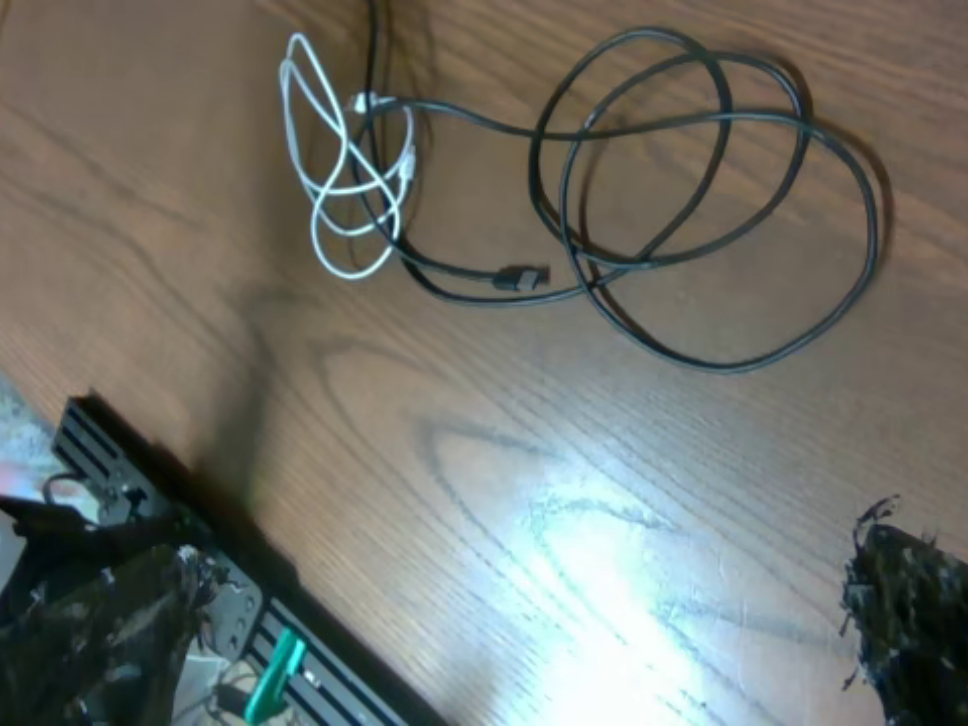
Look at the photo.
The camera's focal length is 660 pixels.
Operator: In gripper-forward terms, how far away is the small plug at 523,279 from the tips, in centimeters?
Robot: The small plug at 523,279 is 32.8 centimeters ahead.
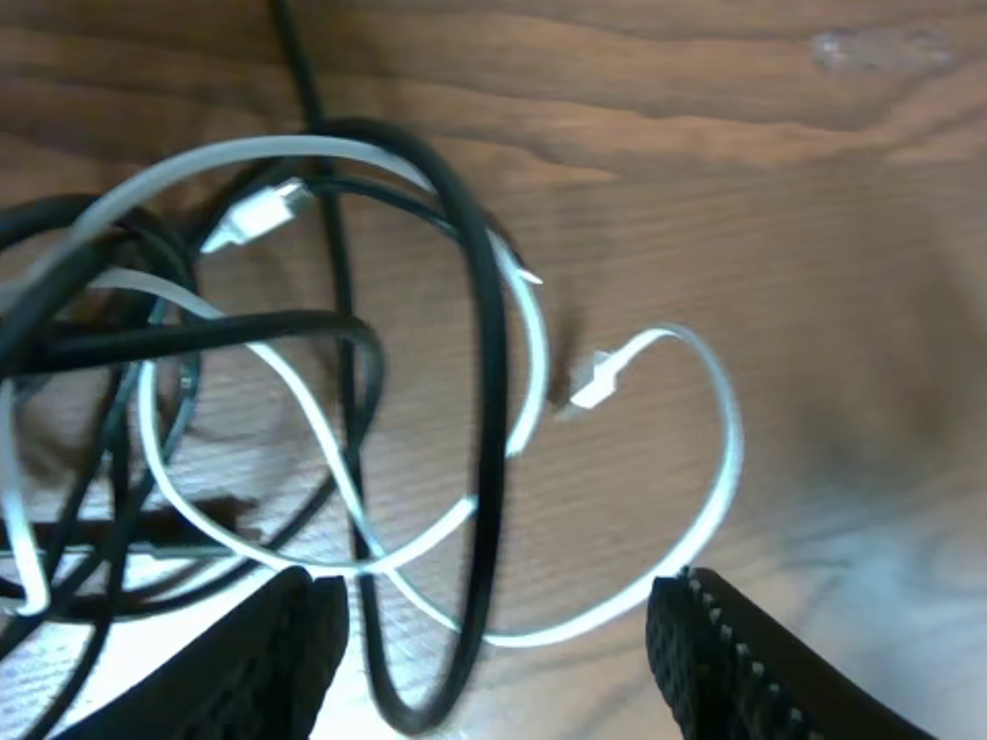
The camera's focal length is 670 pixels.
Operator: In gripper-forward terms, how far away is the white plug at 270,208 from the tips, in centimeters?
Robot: The white plug at 270,208 is 10.5 centimeters ahead.
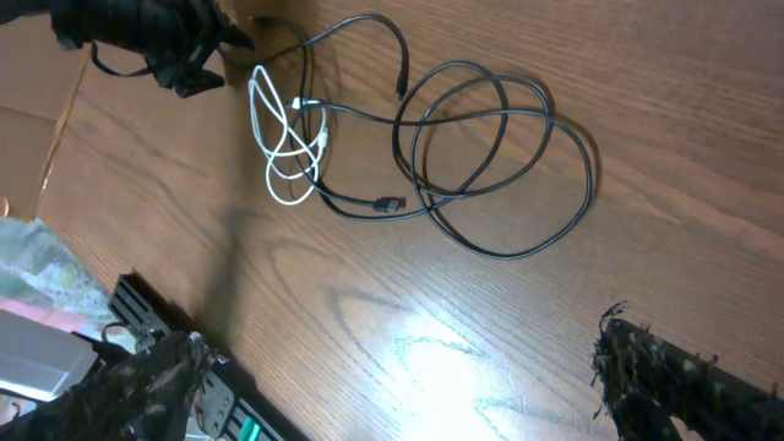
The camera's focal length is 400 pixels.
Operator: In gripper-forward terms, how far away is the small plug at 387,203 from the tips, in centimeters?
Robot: The small plug at 387,203 is 32.7 centimeters ahead.
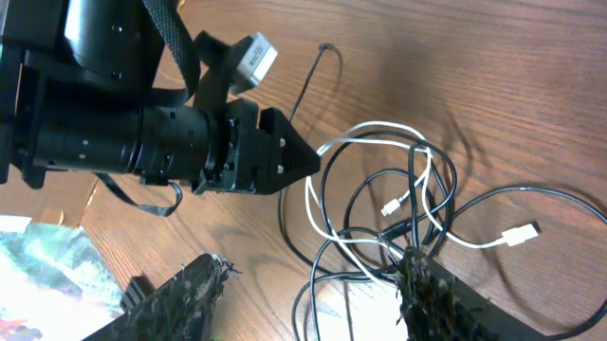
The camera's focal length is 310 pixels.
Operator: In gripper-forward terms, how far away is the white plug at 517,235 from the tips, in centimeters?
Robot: The white plug at 517,235 is 16.6 centimeters ahead.
